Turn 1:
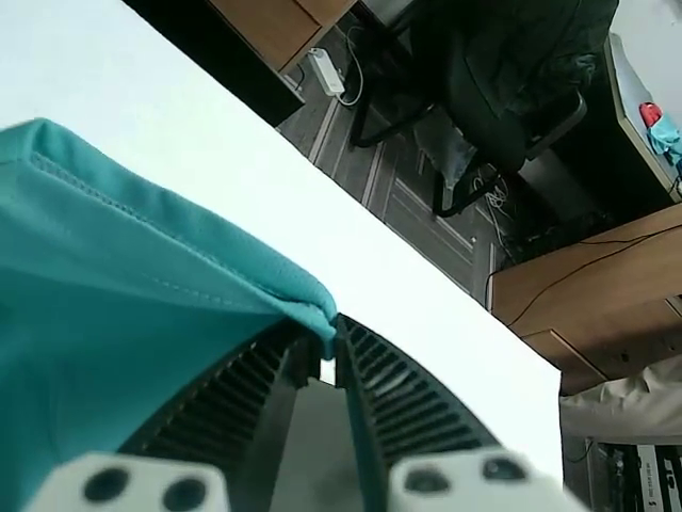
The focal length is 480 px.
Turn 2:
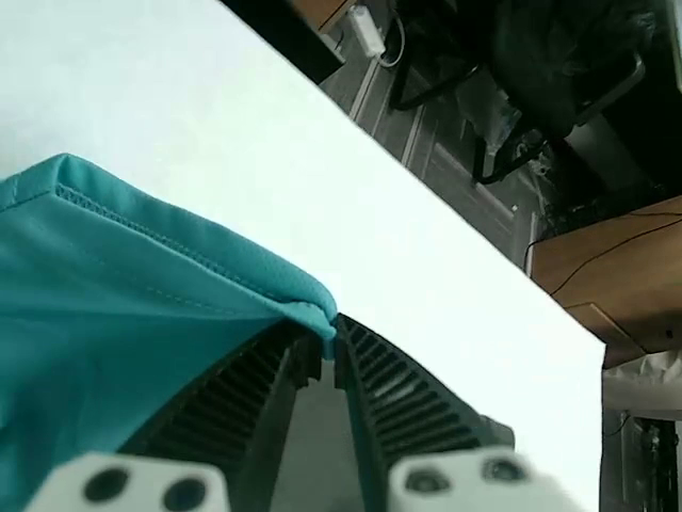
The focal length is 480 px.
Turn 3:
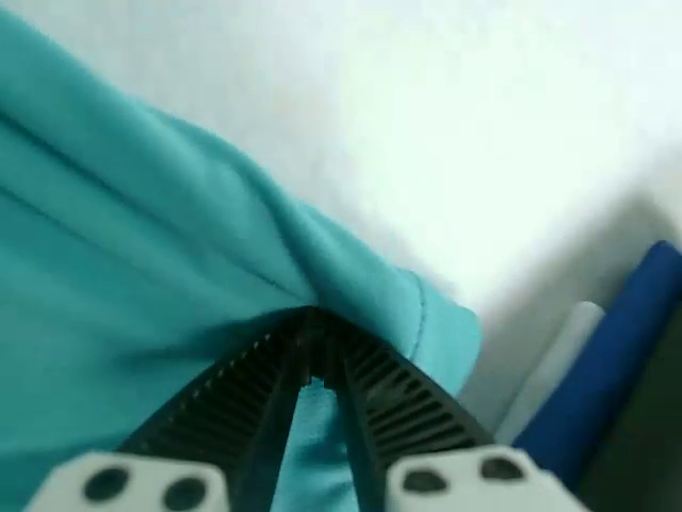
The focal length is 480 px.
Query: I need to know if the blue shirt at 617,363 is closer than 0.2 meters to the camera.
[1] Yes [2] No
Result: [1] Yes
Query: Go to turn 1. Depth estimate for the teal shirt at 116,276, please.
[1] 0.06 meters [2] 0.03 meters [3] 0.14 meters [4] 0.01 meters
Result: [3] 0.14 meters
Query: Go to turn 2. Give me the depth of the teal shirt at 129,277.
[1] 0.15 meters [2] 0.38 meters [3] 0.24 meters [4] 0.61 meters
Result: [1] 0.15 meters
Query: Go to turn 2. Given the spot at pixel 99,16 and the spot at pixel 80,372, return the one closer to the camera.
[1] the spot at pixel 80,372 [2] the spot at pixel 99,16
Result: [1] the spot at pixel 80,372
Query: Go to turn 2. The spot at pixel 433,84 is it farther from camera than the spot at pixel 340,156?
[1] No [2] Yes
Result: [2] Yes
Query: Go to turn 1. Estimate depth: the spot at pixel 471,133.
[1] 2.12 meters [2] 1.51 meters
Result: [2] 1.51 meters
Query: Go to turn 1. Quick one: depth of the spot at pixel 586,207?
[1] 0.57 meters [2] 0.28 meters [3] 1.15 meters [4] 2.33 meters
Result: [4] 2.33 meters
